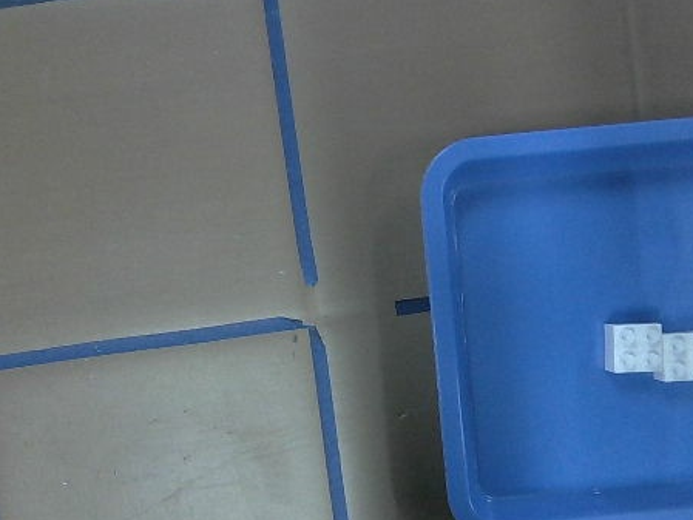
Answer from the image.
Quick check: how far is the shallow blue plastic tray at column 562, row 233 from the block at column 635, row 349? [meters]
That's roughly 0.091 m.

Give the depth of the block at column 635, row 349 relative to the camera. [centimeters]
47.4 cm or so.

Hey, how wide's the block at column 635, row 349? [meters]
roughly 0.036 m

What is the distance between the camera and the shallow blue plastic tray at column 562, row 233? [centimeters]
48.9 cm from the camera.

